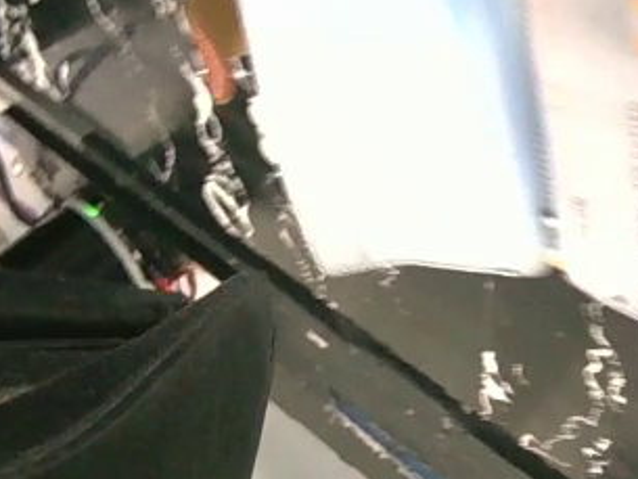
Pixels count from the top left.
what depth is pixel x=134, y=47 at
About 33.9 centimetres.
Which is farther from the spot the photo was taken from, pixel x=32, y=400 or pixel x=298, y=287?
Pixel x=298, y=287.
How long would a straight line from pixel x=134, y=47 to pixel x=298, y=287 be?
About 11.3 centimetres.
